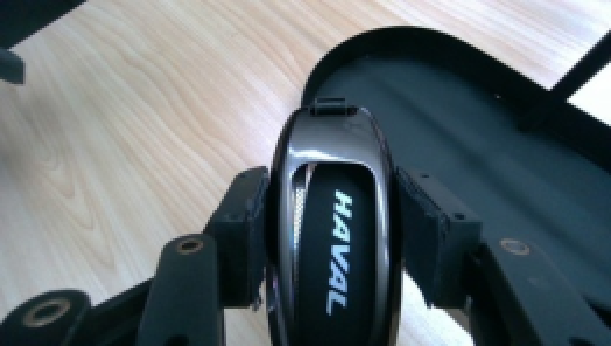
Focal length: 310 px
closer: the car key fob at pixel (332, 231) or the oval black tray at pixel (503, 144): car key fob
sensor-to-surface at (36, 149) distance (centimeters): 29.0
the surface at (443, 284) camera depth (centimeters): 7.4
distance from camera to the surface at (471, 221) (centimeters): 6.8
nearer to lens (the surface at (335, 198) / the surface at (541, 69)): surface at (335, 198)
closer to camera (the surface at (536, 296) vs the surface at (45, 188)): surface at (536, 296)
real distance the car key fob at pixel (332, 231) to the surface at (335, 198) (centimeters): 0.9
